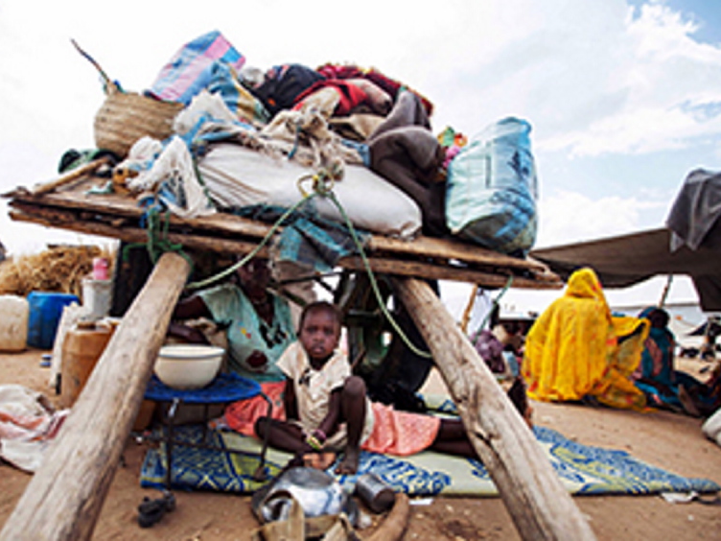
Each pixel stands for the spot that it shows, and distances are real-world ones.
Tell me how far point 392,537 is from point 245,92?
279cm

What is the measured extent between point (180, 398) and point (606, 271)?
9.00 meters

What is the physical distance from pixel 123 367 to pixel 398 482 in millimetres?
1646

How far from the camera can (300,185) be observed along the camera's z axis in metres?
2.27

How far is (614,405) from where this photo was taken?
6.12 meters

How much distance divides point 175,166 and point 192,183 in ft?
0.37

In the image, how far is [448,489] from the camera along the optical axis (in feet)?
7.98

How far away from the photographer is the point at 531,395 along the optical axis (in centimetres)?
639

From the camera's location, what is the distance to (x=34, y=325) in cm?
526

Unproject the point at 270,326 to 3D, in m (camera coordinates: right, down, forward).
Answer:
(-0.79, 0.49, 3.65)

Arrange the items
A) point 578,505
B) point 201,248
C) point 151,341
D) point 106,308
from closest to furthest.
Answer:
point 151,341 < point 201,248 < point 578,505 < point 106,308

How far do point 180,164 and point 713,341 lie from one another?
14388 millimetres

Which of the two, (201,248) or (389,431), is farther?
(389,431)

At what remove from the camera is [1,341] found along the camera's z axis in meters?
4.73

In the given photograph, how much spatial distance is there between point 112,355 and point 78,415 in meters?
0.26

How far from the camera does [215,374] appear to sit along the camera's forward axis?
7.30 ft

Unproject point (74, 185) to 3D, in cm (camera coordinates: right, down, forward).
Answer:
(-147, -44, 204)

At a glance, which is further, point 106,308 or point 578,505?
point 106,308

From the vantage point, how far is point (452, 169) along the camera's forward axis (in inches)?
108

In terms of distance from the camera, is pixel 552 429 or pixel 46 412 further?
pixel 552 429

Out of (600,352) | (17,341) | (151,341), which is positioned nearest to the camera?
(151,341)

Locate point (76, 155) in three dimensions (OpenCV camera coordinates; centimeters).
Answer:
(-188, -76, 264)

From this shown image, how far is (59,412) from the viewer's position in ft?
8.26
